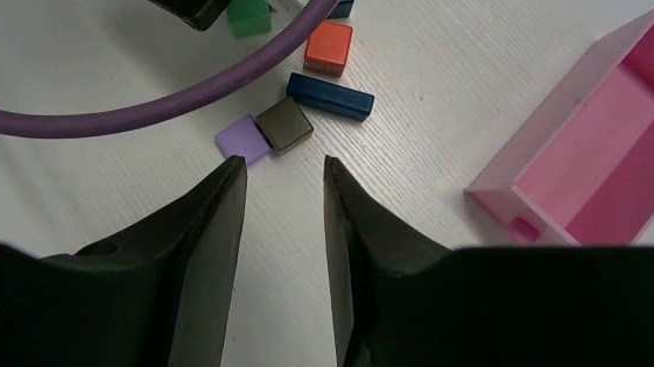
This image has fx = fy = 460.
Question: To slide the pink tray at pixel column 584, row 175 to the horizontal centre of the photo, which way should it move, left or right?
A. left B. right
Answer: A

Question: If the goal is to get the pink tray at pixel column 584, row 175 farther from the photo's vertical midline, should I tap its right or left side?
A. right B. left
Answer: B

